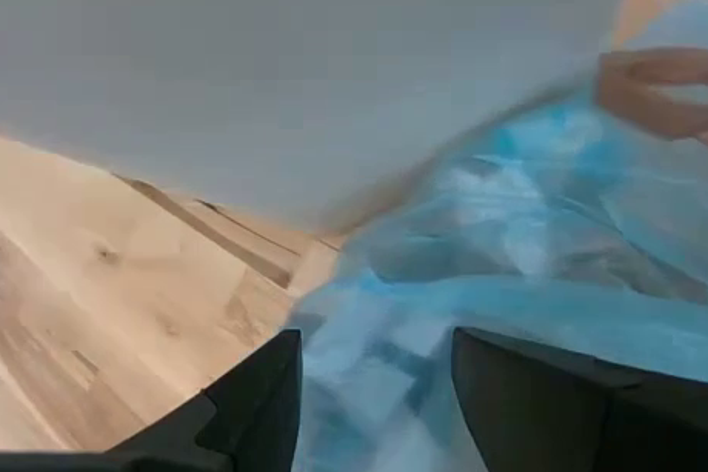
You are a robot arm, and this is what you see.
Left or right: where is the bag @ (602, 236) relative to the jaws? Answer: Right.
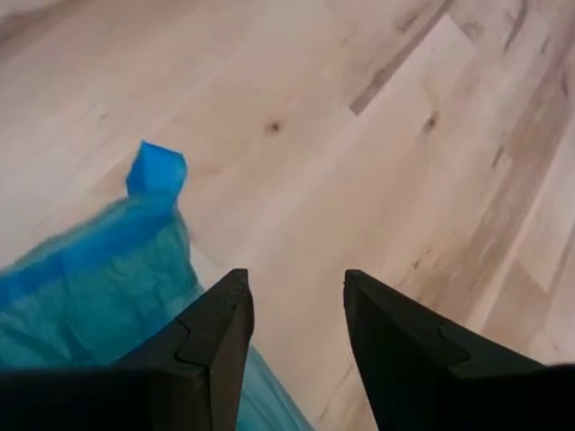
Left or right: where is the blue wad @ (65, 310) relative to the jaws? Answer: Left.
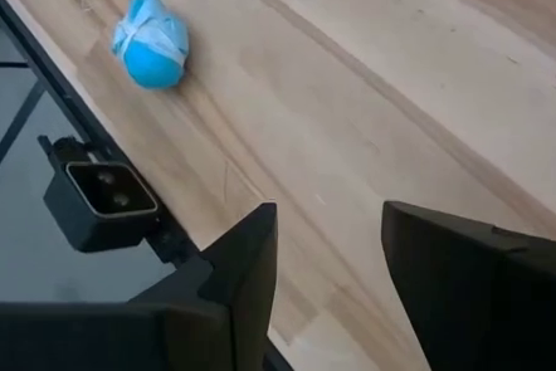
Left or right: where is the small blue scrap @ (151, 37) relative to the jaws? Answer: Left.
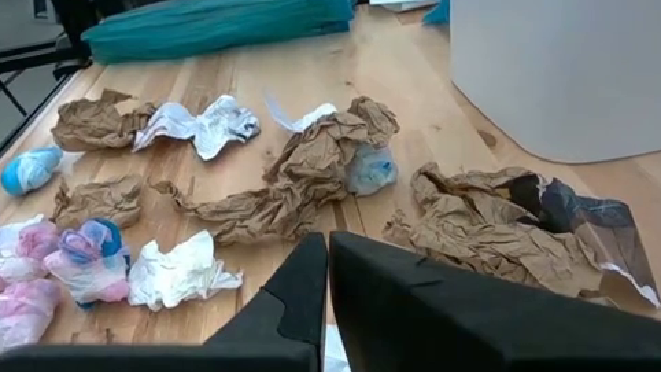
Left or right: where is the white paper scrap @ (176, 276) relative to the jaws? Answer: Left.
